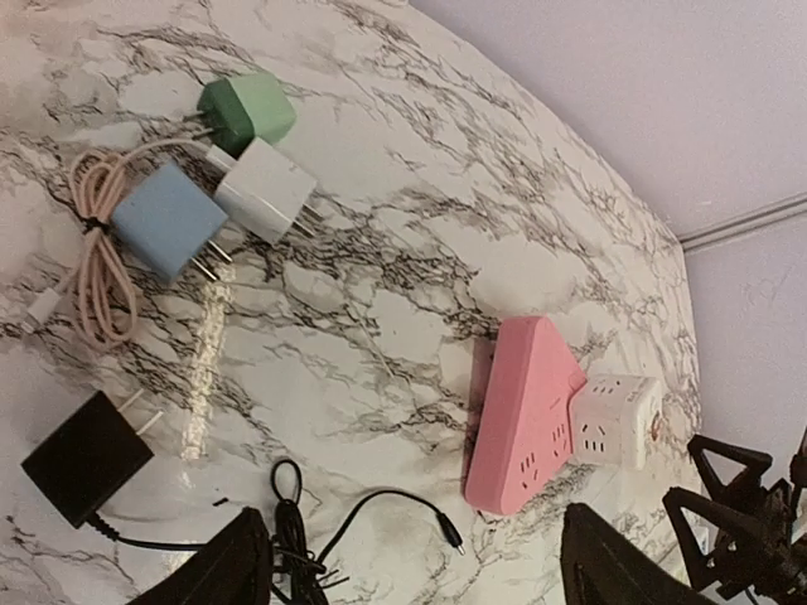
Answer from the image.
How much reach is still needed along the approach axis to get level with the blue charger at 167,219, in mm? 104 mm from the fingertips.
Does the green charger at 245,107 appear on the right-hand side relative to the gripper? Nope.
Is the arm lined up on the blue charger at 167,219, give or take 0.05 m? Nope.
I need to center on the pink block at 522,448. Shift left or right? Right for the pink block at 522,448.
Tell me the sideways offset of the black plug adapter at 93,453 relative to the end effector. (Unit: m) Best guess: 0.125 m left.
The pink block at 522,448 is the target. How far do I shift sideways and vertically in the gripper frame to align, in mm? Shift 69 mm right and 98 mm down.
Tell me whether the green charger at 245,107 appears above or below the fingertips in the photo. The green charger at 245,107 appears above the fingertips in the photo.
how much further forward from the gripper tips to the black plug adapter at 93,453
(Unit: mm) About 31 mm.
